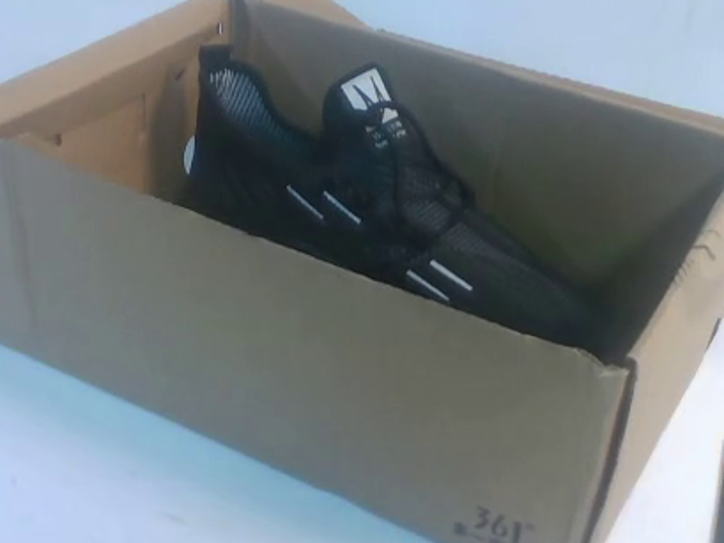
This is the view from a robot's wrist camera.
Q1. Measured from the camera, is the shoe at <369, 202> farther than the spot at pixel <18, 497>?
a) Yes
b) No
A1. a)

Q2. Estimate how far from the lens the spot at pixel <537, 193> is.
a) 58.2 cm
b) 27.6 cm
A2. a)

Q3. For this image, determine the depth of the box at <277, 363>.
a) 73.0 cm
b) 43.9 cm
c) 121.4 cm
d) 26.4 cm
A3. b)

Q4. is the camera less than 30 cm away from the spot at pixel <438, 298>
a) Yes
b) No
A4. b)

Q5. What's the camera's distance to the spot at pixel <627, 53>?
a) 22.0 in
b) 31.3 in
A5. b)

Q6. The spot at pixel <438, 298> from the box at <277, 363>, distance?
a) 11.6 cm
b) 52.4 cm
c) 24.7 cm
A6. a)

